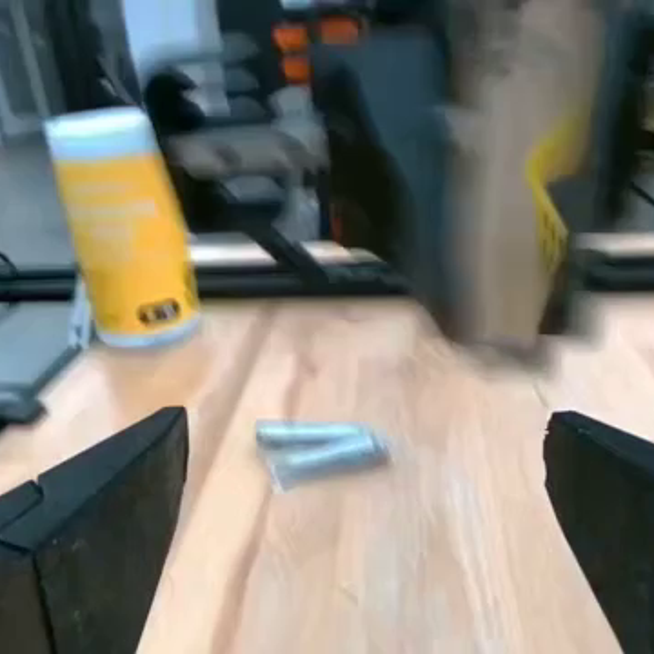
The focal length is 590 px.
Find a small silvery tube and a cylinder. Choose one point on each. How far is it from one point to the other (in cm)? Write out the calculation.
Small silvery tube: at (358, 453), depth ≈ 39.9 cm
Cylinder: at (124, 215), depth ≈ 51.7 cm
Difference across the image ≈ 26.9 cm
Depth difference = 51.7 - 39.9 = 11.8 cm
Distance = √(difference across the image² + depth difference²) = √(26.9² + 11.8²) = 29.4 cm
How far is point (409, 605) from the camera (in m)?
0.299
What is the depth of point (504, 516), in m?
0.347
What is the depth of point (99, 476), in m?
0.075
